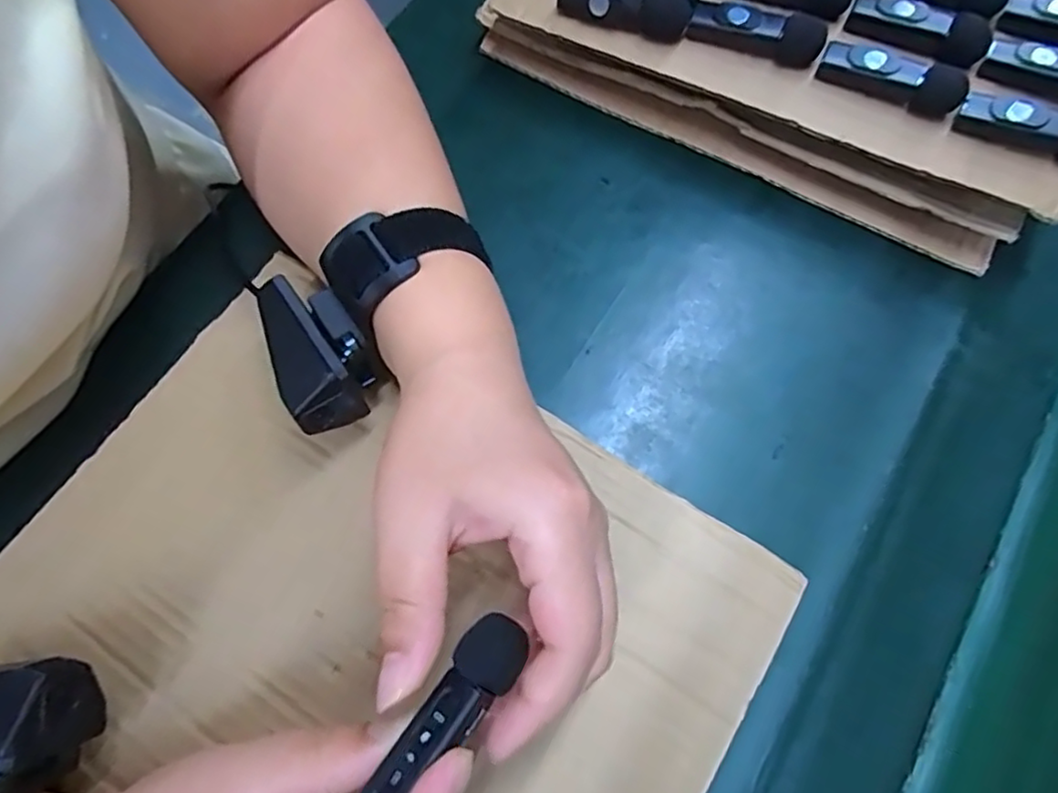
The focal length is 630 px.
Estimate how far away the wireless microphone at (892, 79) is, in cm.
29.1
